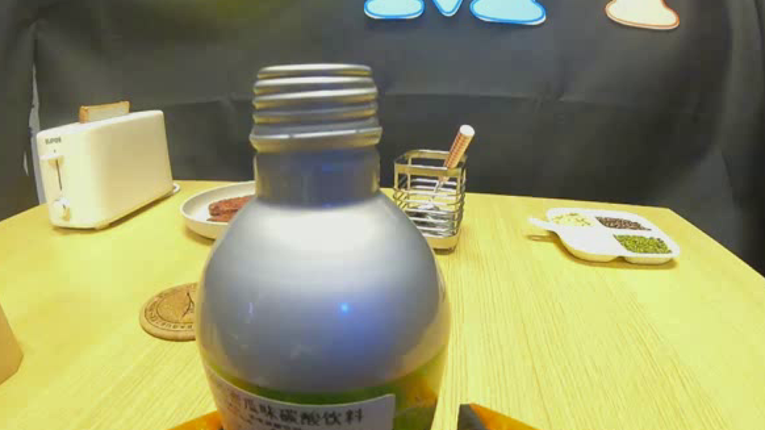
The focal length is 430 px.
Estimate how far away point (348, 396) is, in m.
0.082
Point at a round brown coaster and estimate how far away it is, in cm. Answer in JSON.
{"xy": [171, 312], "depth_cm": 30.5}
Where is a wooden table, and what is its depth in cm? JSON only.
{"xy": [632, 360], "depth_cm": 23.3}
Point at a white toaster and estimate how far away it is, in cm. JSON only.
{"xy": [103, 167], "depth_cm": 54.2}
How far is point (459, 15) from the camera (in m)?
0.626
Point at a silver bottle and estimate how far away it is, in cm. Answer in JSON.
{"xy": [322, 308], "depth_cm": 7.9}
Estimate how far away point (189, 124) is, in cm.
83.4
